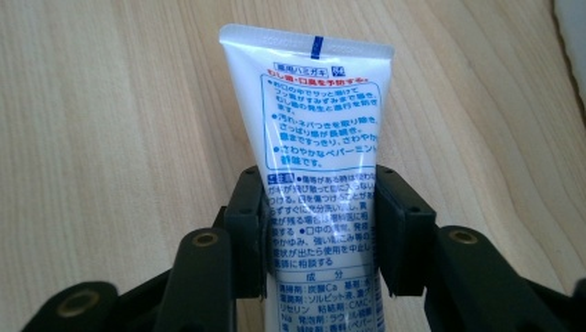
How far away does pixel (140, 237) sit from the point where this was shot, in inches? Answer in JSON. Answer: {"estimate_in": 4.5}
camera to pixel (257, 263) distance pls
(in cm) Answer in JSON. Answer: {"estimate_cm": 7.3}
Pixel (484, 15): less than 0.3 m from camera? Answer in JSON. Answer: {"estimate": true}
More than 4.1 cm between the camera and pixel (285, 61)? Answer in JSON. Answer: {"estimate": true}
